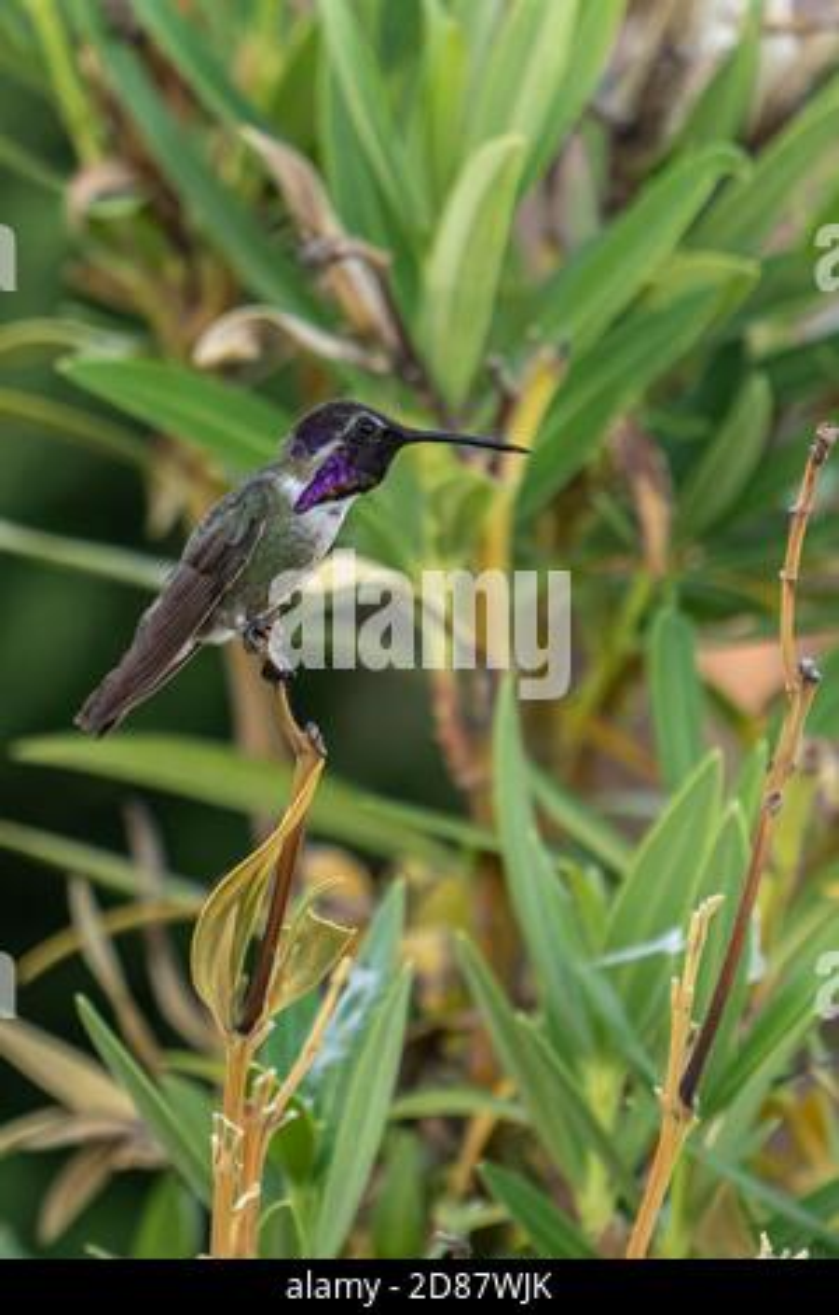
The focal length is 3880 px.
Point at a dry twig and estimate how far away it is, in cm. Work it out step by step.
Position in the image: (672, 1086)
Endpoints: (644, 1257), (708, 899)
Size in pixels = √((708 - 644)² + (1257 - 899)²) = 364 px
Actual size ≈ 5.8 cm
Depth = focal length · actual size / size in pixels = 3880 · 5.8 / 364 = 61.8 cm
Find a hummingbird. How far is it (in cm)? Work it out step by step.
Position in the image: (261, 552)
Endpoints: (82, 726), (390, 418)
Size in pixels = √((390 - 82)² + (726 - 418)²) = 436 px
Actual size ≈ 6.2 cm
Depth = focal length · actual size / size in pixels = 3880 · 6.2 / 436 = 55.2 cm
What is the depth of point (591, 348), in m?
0.91
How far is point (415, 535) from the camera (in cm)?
89.4
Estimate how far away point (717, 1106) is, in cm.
78.4
